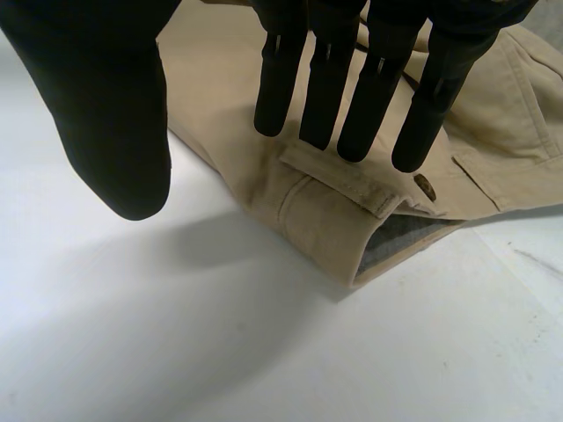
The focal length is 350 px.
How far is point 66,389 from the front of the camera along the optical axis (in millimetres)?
124

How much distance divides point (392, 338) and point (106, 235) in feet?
0.457

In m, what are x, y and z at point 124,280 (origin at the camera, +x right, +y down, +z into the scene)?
(-0.066, 0.031, 0.149)

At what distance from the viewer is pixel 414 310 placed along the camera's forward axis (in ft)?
0.564

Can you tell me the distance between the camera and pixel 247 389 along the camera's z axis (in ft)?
0.443

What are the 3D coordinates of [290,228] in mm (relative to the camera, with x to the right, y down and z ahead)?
(6, 9, 161)

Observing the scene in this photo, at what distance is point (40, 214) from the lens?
15.7cm

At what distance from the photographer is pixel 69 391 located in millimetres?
123

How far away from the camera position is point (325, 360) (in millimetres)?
146

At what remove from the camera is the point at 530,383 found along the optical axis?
0.168m

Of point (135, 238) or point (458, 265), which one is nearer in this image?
point (135, 238)

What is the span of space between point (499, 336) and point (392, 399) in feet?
0.266

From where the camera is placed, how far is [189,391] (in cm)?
13.1

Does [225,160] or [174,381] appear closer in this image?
[174,381]

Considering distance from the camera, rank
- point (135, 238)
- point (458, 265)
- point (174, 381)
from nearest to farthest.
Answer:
point (174, 381), point (135, 238), point (458, 265)

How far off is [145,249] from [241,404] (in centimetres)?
7.8

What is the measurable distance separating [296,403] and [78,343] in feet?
0.285
